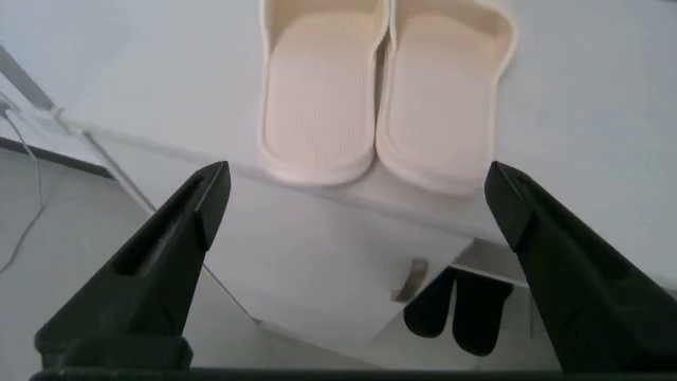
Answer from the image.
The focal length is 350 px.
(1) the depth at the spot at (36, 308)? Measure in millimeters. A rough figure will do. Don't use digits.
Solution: One thousand twenty millimetres
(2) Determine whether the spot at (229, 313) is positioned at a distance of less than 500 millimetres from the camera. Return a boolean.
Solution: False
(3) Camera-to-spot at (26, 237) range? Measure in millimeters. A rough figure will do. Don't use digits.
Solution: One thousand one hundred thirty-four millimetres
